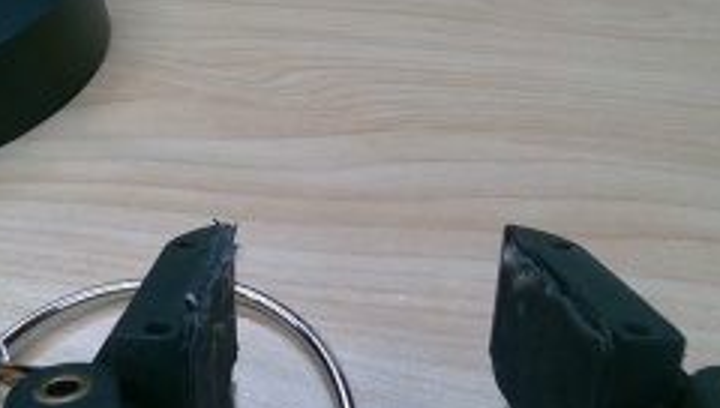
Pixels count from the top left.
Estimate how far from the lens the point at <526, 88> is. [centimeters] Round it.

It's about 23 centimeters away.

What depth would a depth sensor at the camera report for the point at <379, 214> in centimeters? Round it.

It's 18 centimeters away.

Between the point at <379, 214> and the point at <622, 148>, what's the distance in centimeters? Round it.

Just about 8 centimeters.

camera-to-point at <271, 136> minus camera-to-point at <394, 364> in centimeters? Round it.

6 centimeters, approximately.

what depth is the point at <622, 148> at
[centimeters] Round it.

That's 21 centimeters.

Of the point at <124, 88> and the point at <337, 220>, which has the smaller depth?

That would be the point at <337, 220>.

